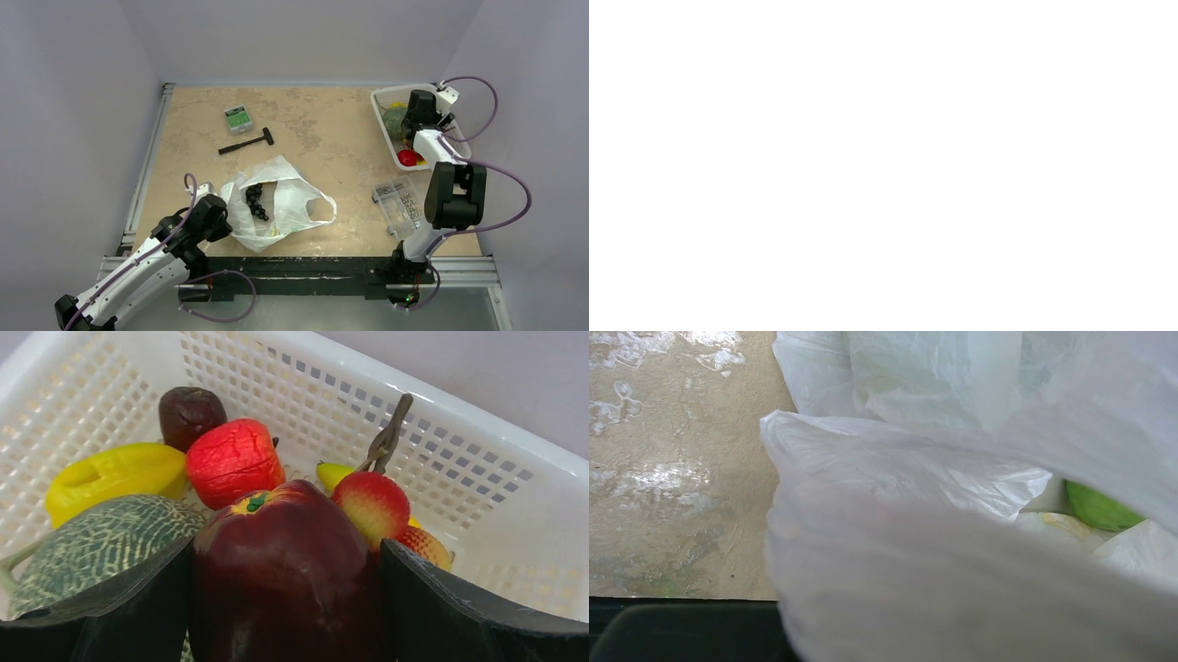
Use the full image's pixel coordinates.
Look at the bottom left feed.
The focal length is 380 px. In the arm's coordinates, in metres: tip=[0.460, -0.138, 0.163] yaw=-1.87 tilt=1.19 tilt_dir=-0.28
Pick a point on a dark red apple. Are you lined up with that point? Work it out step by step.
Dark red apple: at (285, 610)
Spot straight below the gripper: (290, 551)
Offset right in the picture: about 0.001 m
Offset up in the picture: about -0.024 m
Picture right, in the arm's axes = (cos(yaw), sin(yaw)) = (cos(-1.87), sin(-1.87)) = (-0.295, -0.956)
Picture up, in the arm's axes = (-sin(yaw), cos(yaw)) = (0.956, -0.295)
Move = offset right * picture right + offset up * picture up = 0.001 * (-0.295, -0.956) + (-0.024) * (0.956, -0.295) = (-0.023, 0.006) m
New position = tip + move = (0.460, -0.138) + (-0.023, 0.006) = (0.437, -0.132) m
Length of the move = sqrt((-0.023)^2 + 0.006^2) = 0.024 m
Lined up (within 0.02 m)? 0.024 >= 0.02, so no
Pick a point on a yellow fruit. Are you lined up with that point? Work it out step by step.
Yellow fruit: at (115, 475)
Spot straight below the gripper: (290, 551)
Offset right in the picture: about -0.119 m
Offset up in the picture: about 0.066 m
Picture right, in the arm's axes = (cos(yaw), sin(yaw)) = (cos(-1.87), sin(-1.87)) = (-0.295, -0.956)
Picture up, in the arm's axes = (-sin(yaw), cos(yaw)) = (0.956, -0.295)
Move = offset right * picture right + offset up * picture up = -0.119 * (-0.295, -0.956) + 0.066 * (0.956, -0.295) = (0.098, 0.094) m
New position = tip + move = (0.460, -0.138) + (0.098, 0.094) = (0.558, -0.044) m
Length of the move = sqrt(0.098^2 + 0.094^2) = 0.136 m
Lined up (within 0.02 m)? 0.136 >= 0.02, so no
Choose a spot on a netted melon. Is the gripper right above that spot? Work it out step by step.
Netted melon: at (94, 545)
Spot straight below the gripper: (290, 551)
Offset right in the picture: about -0.089 m
Offset up in the picture: about 0.007 m
Picture right, in the arm's axes = (cos(yaw), sin(yaw)) = (cos(-1.87), sin(-1.87)) = (-0.295, -0.956)
Picture up, in the arm's axes = (-sin(yaw), cos(yaw)) = (0.956, -0.295)
Move = offset right * picture right + offset up * picture up = -0.089 * (-0.295, -0.956) + 0.007 * (0.956, -0.295) = (0.033, 0.083) m
New position = tip + move = (0.460, -0.138) + (0.033, 0.083) = (0.493, -0.055) m
Length of the move = sqrt(0.033^2 + 0.083^2) = 0.089 m
Lined up (within 0.02 m)? 0.089 >= 0.02, so no
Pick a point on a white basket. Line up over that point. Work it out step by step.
White basket: at (528, 488)
Spot straight below the gripper: (290, 551)
Offset right in the picture: about 0.133 m
Offset up in the picture: about 0.045 m
Picture right, in the arm's axes = (cos(yaw), sin(yaw)) = (cos(-1.87), sin(-1.87)) = (-0.295, -0.956)
Picture up, in the arm's axes = (-sin(yaw), cos(yaw)) = (0.956, -0.295)
Move = offset right * picture right + offset up * picture up = 0.133 * (-0.295, -0.956) + 0.045 * (0.956, -0.295) = (0.004, -0.140) m
New position = tip + move = (0.460, -0.138) + (0.004, -0.140) = (0.464, -0.278) m
Length of the move = sqrt(0.004^2 + (-0.140)^2) = 0.140 m
Lined up to begin with (within 0.02 m)? 0.140 >= 0.02, so no
